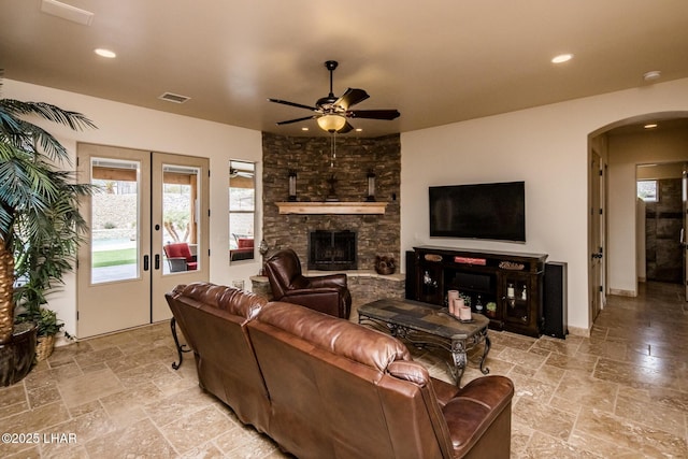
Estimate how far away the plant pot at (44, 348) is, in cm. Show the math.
Edges: (42, 336), (42, 361)
Physical size ≈ 26.0 cm
Size in the image = 361 − 336 = 25 px
Focal length ≈ 340 px
Distance = focal length × physical size / size in the image = 340 × 26.0 / 25 = 353.6 cm
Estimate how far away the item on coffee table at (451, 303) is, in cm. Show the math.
Edges: (453, 289), (453, 314)
Physical size ≈ 24.9 cm
Size in the image = 314 − 289 = 25 px
Distance = focal length × physical size / size in the image = 340 × 24.9 / 25 = 338.6 cm
